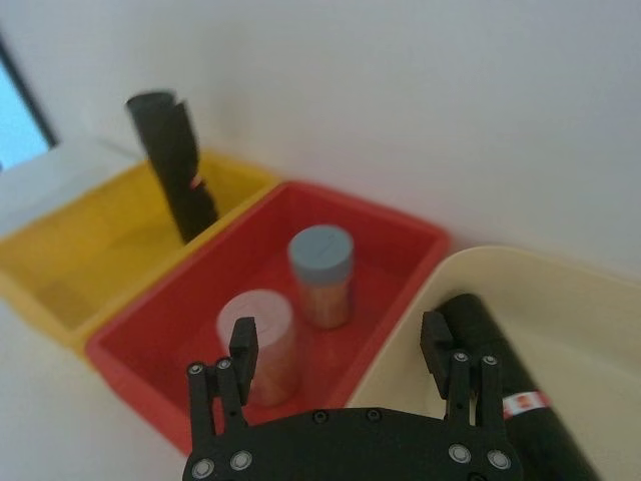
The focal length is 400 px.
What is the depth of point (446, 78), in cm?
27.8
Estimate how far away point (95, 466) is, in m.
0.304
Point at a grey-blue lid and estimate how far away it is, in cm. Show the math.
Position in the image: (322, 250)
Endpoints: (288, 255), (352, 255)
Apparent size = 352 − 288 = 64 px
Actual size ≈ 5.2 cm
Depth = focal length × actual size / apparent size = 400 × 5.2 / 64 = 32.5 cm
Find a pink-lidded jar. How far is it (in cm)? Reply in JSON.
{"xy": [276, 378], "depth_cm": 29.1}
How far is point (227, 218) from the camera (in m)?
0.407
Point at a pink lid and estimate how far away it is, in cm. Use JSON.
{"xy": [263, 305], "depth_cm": 28.5}
